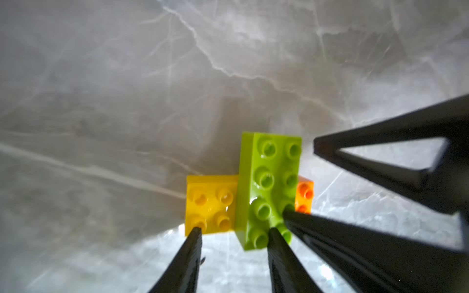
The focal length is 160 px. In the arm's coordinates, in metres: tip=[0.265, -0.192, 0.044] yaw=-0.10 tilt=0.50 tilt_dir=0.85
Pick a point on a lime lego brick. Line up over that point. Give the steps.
Lime lego brick: at (269, 161)
Spot straight below the gripper: (230, 232)
Error right in the picture ≈ 0.020 m
Error up in the picture ≈ 0.042 m
Picture right, in the arm's axes = (cos(yaw), sin(yaw)) = (cos(-0.10), sin(-0.10)) = (0.995, -0.100)
Picture up, in the arm's axes = (-sin(yaw), cos(yaw)) = (0.100, 0.995)
Move = error right · picture right + error up · picture up = 0.020 · (0.995, -0.100) + 0.042 · (0.100, 0.995) = (0.024, 0.040) m
Target = tip + move = (0.265, -0.192) + (0.024, 0.040) = (0.289, -0.152) m
Distance to move = √(0.024² + 0.040²) = 0.047 m
Lined up before moving (within 0.02 m)? 0.047 ≥ 0.02, so no
